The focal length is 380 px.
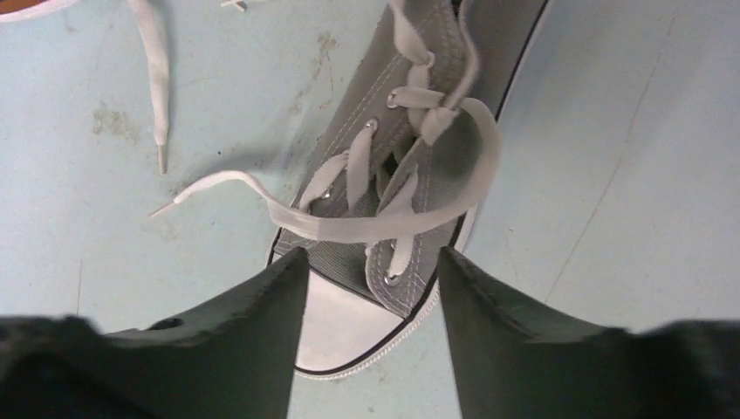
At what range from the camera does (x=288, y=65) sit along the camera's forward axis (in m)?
0.21

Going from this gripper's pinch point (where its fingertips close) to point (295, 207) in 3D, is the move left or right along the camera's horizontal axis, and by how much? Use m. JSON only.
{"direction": "left", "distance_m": 0.035}

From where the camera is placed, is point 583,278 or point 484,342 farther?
point 583,278

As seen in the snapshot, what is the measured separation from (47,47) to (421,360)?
11.96 inches

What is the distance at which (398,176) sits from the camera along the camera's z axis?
0.15 meters

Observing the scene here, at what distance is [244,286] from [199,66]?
0.17 m

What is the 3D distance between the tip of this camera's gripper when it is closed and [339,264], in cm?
2.7

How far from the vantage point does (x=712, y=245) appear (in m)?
0.19

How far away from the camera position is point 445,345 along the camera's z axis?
21.1 centimetres

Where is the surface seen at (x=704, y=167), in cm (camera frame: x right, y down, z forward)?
(16.5, -2.1, 18.4)

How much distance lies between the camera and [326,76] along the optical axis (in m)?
0.21

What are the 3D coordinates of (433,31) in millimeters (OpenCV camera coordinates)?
(23, -67, 142)

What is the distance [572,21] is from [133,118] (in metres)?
0.26

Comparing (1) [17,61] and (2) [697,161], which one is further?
(1) [17,61]

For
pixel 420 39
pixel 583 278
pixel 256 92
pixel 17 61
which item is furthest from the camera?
pixel 17 61

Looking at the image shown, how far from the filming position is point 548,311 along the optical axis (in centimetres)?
8.4

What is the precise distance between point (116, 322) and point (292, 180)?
0.15m

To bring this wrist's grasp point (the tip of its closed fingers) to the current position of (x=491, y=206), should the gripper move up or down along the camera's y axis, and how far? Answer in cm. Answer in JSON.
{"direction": "up", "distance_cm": 2.0}

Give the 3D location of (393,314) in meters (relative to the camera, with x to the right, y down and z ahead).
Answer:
(0.010, 0.050, 0.181)

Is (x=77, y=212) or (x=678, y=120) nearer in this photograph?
(x=678, y=120)

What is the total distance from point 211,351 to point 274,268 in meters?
0.06

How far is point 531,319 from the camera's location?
0.08 metres

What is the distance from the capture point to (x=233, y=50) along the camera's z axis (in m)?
0.22

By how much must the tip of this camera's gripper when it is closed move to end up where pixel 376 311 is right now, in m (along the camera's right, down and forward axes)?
(0.002, 0.030, 0.030)

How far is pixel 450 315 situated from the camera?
0.12 meters

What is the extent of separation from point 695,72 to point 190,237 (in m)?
0.29

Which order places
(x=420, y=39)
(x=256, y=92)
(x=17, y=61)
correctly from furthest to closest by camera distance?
(x=17, y=61)
(x=256, y=92)
(x=420, y=39)
